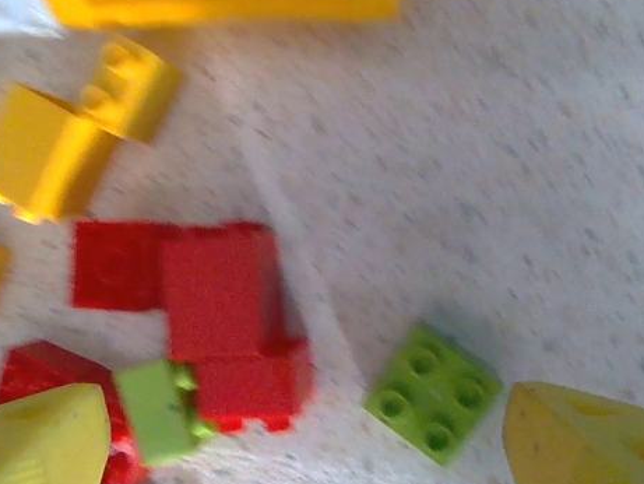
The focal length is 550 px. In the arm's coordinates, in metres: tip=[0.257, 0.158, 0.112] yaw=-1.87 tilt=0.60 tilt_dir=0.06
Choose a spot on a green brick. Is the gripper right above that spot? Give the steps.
Green brick: pixel (432, 393)
Going straight down, the gripper lands at: (372, 335)
Gap right in the picture ≈ 0.020 m
Gap up in the picture ≈ -0.015 m
Picture right, in the arm's axes = (cos(yaw), sin(yaw)) = (cos(-1.87), sin(-1.87)) = (-0.295, -0.956)
Picture up, in the arm's axes = (-sin(yaw), cos(yaw)) = (0.956, -0.295)
Move = gap right · picture right + gap up · picture up = 0.020 · (-0.295, -0.956) + (-0.015) · (0.956, -0.295) = (-0.020, -0.015) m
New position = tip + move = (0.257, 0.158) + (-0.020, -0.015) = (0.237, 0.143) m
Length of the move = √((-0.020)² + (-0.015)²) = 0.025 m
Lined up (within 0.02 m)? 0.025 ≥ 0.02, so no
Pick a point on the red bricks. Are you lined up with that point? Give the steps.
Red bricks: pixel (218, 287)
Going straight down, the gripper lands at: (372, 335)
Gap right in the picture ≈ -0.043 m
Gap up in the picture ≈ 0.018 m
Picture right, in the arm's axes = (cos(yaw), sin(yaw)) = (cos(-1.87), sin(-1.87)) = (-0.295, -0.956)
Picture up, in the arm's axes = (-sin(yaw), cos(yaw)) = (0.956, -0.295)
Move = gap right · picture right + gap up · picture up = -0.043 · (-0.295, -0.956) + 0.018 · (0.956, -0.295) = (0.030, 0.036) m
New position = tip + move = (0.257, 0.158) + (0.030, 0.036) = (0.287, 0.194) m
Length of the move = √(0.030² + 0.036²) = 0.047 m
Lined up (within 0.02 m)? 0.047 ≥ 0.02, so no
